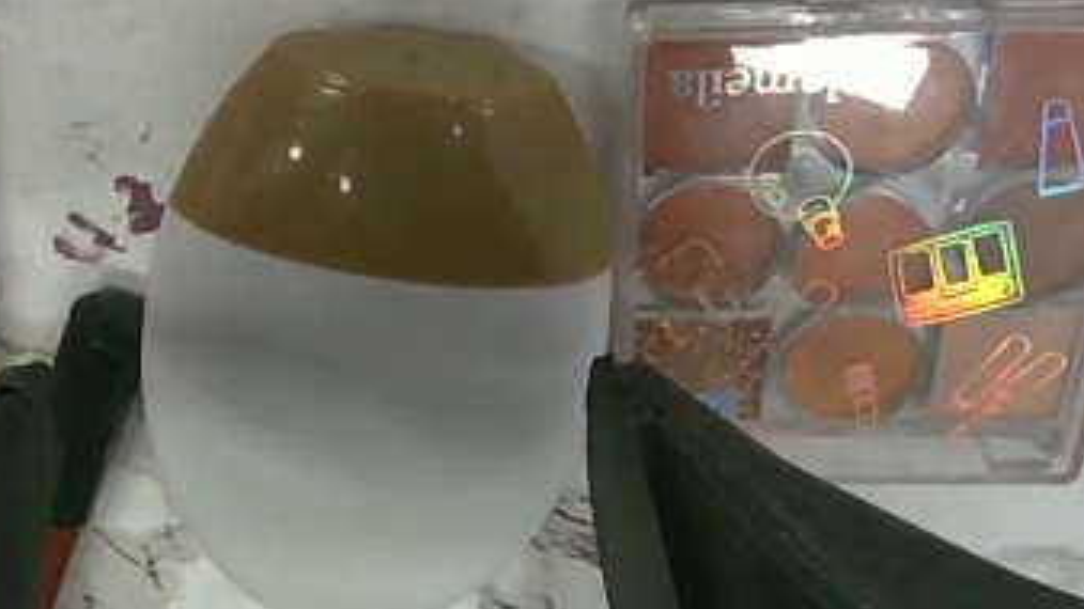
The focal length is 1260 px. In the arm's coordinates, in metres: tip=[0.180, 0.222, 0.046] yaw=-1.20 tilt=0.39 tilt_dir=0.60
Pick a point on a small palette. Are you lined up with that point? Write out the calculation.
Small palette: pixel (896, 190)
Spot straight below the gripper: (335, 356)
Error right in the image ≈ 0.071 m
Error up in the image ≈ 0.015 m
Image right, in the arm's axes = (cos(yaw), sin(yaw)) = (cos(-1.20), sin(-1.20)) = (0.362, -0.932)
Image up, in the arm's axes = (-sin(yaw), cos(yaw)) = (0.932, 0.362)
Move = error right × image right + error up × image up = 0.071 × (0.362, -0.932) + 0.015 × (0.932, 0.362) = (0.040, -0.061) m
Goal = tip + move = (0.180, 0.222) + (0.040, -0.061) = (0.220, 0.161) m
Length of the move = √(0.040² + (-0.061)²) = 0.073 m
Lined up (within 0.02 m)? 0.073 ≥ 0.02, so no
